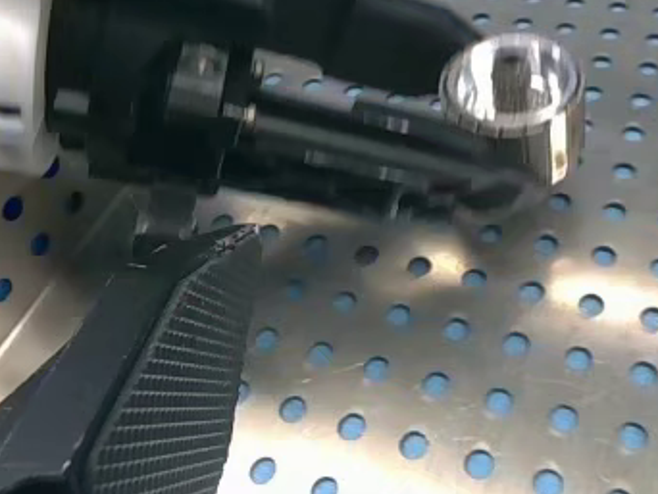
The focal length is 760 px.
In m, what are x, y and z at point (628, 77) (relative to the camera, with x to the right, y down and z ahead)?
(0.103, -0.058, 0.249)

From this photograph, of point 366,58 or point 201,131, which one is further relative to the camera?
point 366,58

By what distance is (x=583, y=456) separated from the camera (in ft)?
0.575

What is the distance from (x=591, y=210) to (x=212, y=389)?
0.159 meters

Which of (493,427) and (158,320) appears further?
(493,427)

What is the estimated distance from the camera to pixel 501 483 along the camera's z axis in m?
0.176

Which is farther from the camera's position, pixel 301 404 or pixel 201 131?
pixel 301 404

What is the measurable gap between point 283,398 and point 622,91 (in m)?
0.150

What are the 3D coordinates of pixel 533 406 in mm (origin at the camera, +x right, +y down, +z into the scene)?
(50, 39, 185)

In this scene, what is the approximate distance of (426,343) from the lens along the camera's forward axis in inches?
7.93

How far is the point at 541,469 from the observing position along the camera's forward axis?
0.577 feet

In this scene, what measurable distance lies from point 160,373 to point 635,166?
0.620 feet

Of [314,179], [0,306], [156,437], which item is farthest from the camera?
[0,306]

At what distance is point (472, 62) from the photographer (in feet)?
0.628

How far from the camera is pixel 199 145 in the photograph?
0.159 m

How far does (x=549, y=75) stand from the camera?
19.3 centimetres

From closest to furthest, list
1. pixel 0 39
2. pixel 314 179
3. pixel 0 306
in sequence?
pixel 0 39, pixel 314 179, pixel 0 306

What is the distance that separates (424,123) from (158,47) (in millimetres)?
66

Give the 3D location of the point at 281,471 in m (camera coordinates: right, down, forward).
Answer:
(-0.011, 0.053, 0.189)

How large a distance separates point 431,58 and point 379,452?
0.353 ft

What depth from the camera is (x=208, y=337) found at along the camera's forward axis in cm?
8.6

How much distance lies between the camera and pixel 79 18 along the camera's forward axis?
14.3 centimetres

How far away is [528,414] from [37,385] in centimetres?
13.9
